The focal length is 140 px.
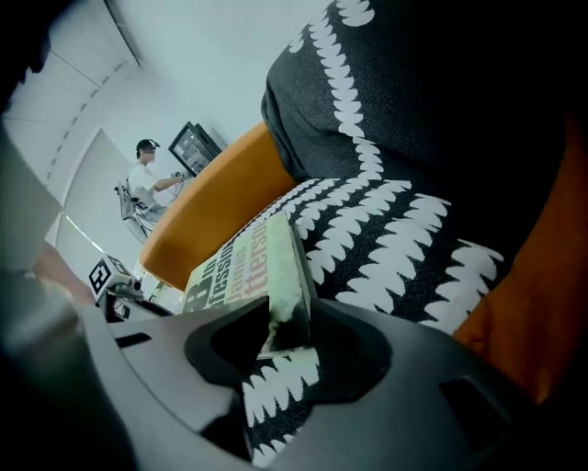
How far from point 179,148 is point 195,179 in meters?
1.29

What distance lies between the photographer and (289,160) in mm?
334

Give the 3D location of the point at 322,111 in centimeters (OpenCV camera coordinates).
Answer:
(4.6, -19.6, 18.1)

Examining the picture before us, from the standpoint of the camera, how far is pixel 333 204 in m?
0.21

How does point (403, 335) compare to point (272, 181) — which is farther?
point (272, 181)

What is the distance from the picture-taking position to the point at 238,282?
5.55 inches

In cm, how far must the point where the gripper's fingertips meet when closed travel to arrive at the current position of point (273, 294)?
1.4

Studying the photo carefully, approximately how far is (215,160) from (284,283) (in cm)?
35.5

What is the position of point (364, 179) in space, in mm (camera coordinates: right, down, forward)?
(122, -91, 216)

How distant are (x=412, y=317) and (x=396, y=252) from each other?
2.42 inches

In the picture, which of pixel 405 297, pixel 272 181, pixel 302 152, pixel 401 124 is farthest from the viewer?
pixel 272 181

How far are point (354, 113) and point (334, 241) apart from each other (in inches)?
6.90

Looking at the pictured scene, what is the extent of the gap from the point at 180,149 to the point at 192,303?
1564mm

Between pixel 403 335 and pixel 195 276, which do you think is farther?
pixel 195 276

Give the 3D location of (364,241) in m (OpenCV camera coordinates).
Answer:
(0.076, 0.009, 0.141)

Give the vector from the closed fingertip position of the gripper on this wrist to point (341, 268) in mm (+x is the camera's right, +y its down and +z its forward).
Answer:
(55, -18, 27)

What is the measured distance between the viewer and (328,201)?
223 mm

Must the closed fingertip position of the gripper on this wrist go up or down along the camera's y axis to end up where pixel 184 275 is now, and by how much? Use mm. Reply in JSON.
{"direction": "down", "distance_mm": 73}

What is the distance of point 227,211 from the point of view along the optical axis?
33.6cm

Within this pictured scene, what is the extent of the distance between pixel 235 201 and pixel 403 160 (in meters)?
0.35

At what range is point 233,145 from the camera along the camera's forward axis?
1.017 ft

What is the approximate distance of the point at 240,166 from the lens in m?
0.31

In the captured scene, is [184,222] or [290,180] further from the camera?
[290,180]

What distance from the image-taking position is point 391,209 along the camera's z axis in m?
0.15

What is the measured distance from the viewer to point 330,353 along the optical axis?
0.212ft

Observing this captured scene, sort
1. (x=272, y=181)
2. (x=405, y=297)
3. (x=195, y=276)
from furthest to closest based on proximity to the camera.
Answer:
(x=272, y=181) > (x=195, y=276) > (x=405, y=297)

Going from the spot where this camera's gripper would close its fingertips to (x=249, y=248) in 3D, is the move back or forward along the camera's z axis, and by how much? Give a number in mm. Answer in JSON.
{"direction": "forward", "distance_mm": 52}
